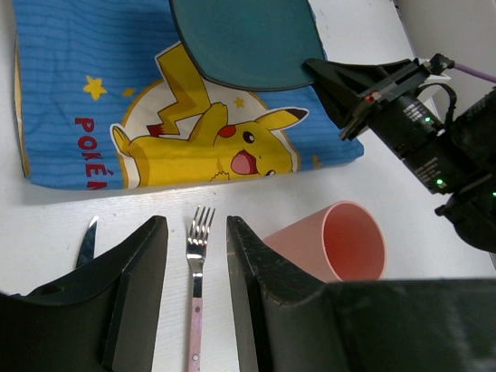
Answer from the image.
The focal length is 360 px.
gap fingertips the teal plate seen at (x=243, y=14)	0.33 m
forward reach from fingertips to the fork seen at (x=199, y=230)	0.13 m
